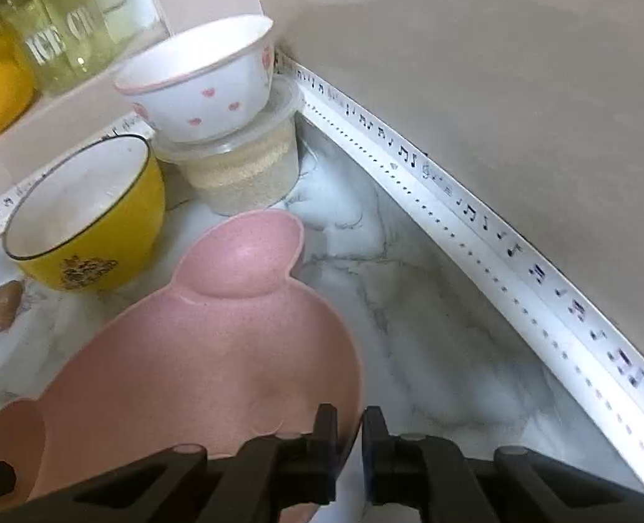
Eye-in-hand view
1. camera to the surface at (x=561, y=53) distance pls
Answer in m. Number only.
0.110
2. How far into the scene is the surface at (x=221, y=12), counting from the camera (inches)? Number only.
13.5
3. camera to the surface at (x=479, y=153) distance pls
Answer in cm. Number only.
18.0
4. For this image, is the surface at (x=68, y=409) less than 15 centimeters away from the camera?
no
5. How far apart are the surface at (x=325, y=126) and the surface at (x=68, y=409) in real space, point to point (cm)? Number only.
22.9
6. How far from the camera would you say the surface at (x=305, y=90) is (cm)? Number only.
33.8
